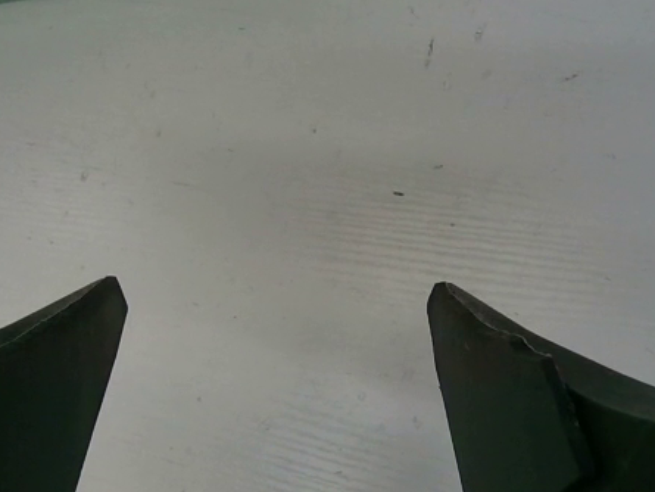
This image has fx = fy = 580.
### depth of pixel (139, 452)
0.275 metres

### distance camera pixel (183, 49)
0.296 metres

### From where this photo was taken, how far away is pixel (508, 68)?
0.264 metres

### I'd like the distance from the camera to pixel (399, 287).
0.262 metres

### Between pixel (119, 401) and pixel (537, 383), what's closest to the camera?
pixel (537, 383)

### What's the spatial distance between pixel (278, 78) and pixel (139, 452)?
0.195 metres

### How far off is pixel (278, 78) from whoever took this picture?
0.284 metres

